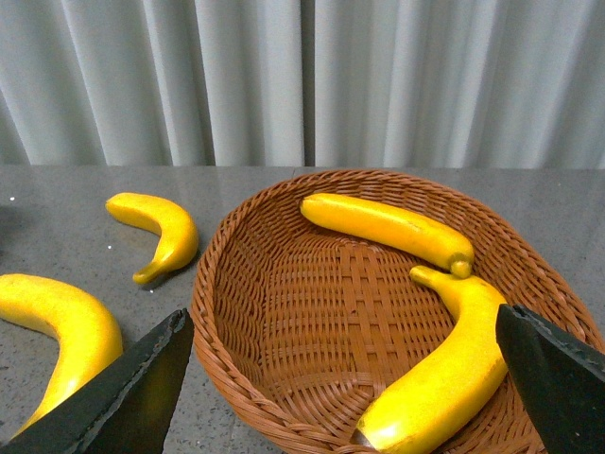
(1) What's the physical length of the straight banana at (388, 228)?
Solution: I'd guess 0.18 m.
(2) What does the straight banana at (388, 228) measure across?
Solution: 0.04 m, roughly.
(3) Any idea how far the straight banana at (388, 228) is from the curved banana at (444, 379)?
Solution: Looks like 0.18 m.
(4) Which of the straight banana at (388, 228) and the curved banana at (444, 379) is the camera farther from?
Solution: The straight banana, it's more distant.
